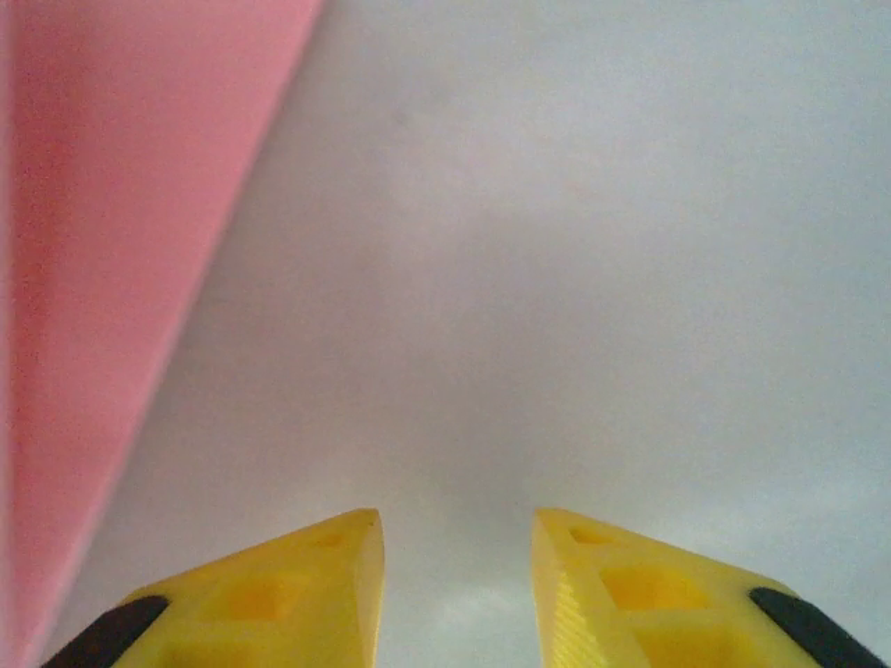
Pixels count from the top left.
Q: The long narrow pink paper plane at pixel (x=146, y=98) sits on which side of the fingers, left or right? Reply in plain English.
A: The lateral correction needed for the long narrow pink paper plane at pixel (x=146, y=98) is to the left.
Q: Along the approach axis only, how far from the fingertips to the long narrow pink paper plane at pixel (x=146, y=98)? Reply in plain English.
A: Along the gripper's pointing direction, the long narrow pink paper plane at pixel (x=146, y=98) lies ahead of the fingertips by 5.3 centimetres.
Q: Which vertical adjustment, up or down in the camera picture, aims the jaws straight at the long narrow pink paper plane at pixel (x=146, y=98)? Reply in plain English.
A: In this camera frame, the fingers aim at the long narrow pink paper plane at pixel (x=146, y=98) once they move up.
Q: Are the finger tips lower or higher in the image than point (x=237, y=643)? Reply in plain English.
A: The finger tips are higher in the image.
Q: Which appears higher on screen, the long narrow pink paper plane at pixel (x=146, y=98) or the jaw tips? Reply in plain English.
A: The long narrow pink paper plane at pixel (x=146, y=98) is higher in the shot.
